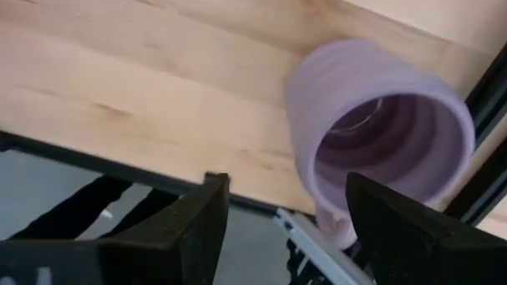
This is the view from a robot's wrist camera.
If a spotlight crossed the photo starting at the right edge, would it light the ribbed lilac mug after or before lighting the centre?
Options: after | before
Answer: before
Suppose a camera move to centre the ribbed lilac mug is too large. Which side of centre will the ribbed lilac mug end up on, right or left?
Options: left | right
Answer: left
